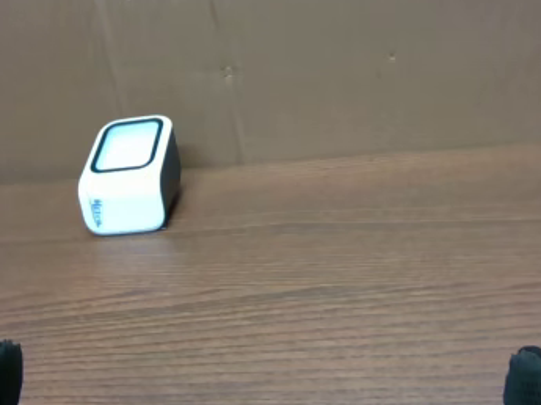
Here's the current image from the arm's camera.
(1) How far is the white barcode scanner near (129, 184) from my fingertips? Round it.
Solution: 44 cm
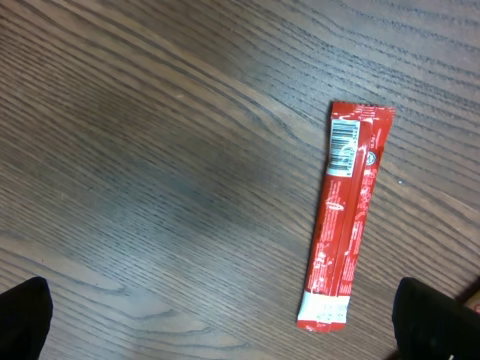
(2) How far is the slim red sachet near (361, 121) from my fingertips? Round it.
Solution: 14 cm
